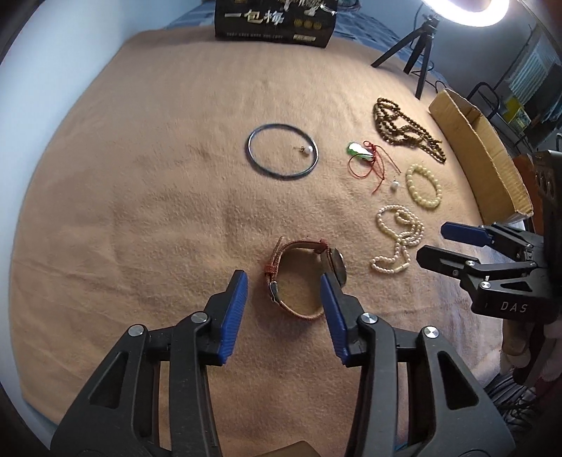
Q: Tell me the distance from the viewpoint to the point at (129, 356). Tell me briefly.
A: 1.8 in or so.
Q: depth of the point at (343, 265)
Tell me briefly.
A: Its depth is about 5.9 in.
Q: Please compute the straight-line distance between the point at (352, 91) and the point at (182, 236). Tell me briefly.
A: Around 11.9 in, point to point.
